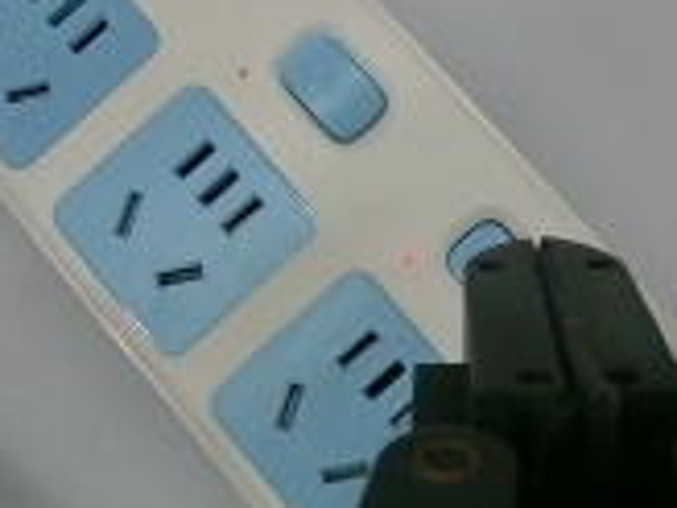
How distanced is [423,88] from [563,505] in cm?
8.4

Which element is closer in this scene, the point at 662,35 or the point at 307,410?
the point at 307,410

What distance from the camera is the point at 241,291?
149mm

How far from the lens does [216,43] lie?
6.06 inches

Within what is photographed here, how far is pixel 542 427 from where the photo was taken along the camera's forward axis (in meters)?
0.078

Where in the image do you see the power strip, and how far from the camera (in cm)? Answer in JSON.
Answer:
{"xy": [216, 192], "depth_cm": 15.1}

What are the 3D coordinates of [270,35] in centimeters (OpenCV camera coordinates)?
(-1.1, -3.7, 15.2)

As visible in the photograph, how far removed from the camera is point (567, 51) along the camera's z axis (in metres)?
0.170

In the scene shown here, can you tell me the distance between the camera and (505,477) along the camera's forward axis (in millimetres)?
69

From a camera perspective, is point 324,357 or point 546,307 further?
point 324,357

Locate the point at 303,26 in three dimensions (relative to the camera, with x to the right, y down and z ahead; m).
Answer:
(-0.005, -0.038, 0.151)

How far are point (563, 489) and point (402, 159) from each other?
77 millimetres

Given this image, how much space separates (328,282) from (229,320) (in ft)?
0.057

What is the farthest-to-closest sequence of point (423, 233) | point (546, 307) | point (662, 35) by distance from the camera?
1. point (662, 35)
2. point (423, 233)
3. point (546, 307)

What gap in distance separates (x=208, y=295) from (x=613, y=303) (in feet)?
0.249

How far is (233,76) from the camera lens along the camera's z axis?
0.502 feet

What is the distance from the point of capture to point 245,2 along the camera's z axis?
15.4 cm

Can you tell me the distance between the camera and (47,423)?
7.27 inches
